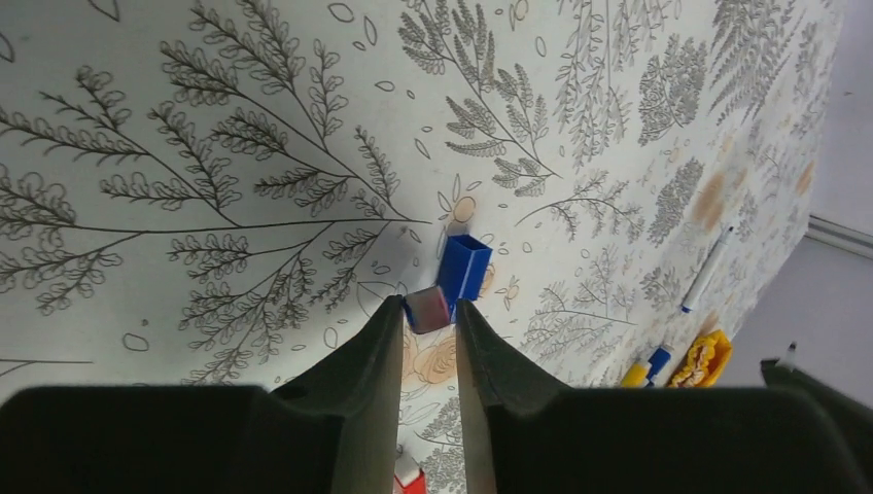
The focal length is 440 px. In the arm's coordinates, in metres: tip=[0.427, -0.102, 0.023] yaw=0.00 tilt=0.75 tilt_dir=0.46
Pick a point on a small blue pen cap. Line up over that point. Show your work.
Small blue pen cap: pixel (463, 265)
Where the gripper would land: (432, 307)
Error right in the picture: about 0.019 m
Error up in the picture: about 0.006 m
Picture right, in the arm's axes = (cos(yaw), sin(yaw)) = (cos(0.00), sin(0.00)) = (1.000, 0.000)
Picture up, in the arm's axes = (-sin(yaw), cos(yaw)) = (0.000, 1.000)
Move = error right * picture right + error up * picture up = 0.019 * (1.000, 0.000) + 0.006 * (0.000, 1.000) = (0.019, 0.006) m
Target = tip + move = (0.427, -0.102) + (0.019, 0.006) = (0.446, -0.096) m
Distance to move = sqrt(0.019^2 + 0.006^2) = 0.01992 m
Lined up already (within 0.02 m)? 0.01992 < 0.02, so yes
